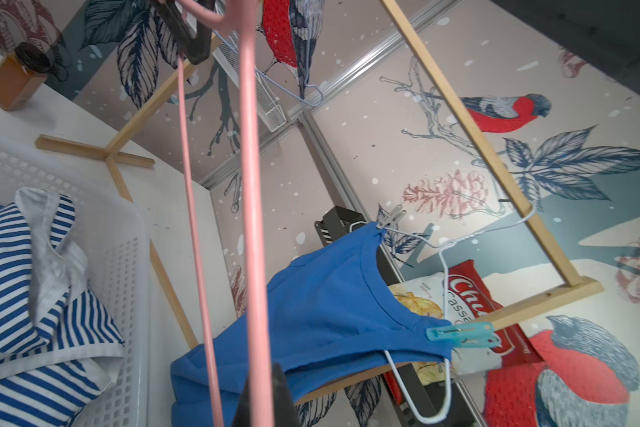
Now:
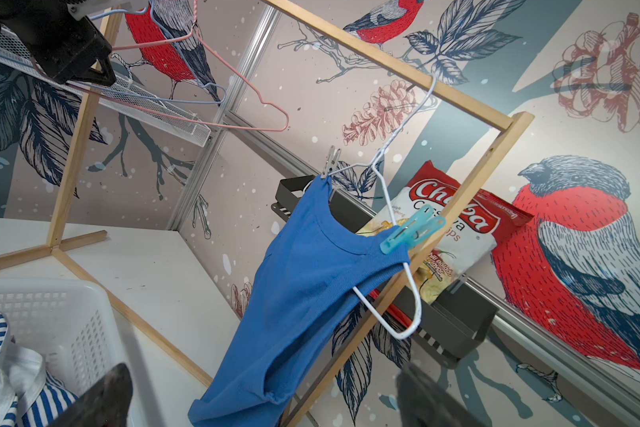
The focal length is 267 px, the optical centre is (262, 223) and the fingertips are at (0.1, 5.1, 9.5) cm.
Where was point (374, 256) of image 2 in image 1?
[416, 335]
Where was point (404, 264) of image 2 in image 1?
[445, 360]
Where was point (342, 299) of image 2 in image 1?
[367, 353]
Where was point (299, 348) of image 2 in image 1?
[308, 370]
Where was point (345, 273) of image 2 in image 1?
[381, 333]
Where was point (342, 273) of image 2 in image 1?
[378, 331]
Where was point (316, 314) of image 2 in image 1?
[338, 353]
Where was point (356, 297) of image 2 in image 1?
[385, 360]
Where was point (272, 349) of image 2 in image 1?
[285, 359]
